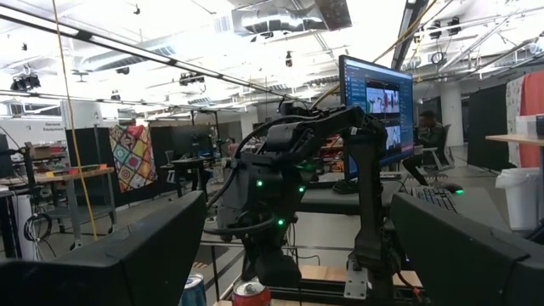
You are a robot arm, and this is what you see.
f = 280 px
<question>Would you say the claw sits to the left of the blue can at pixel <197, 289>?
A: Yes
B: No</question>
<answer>B</answer>
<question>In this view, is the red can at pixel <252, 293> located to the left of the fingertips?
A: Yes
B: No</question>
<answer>A</answer>
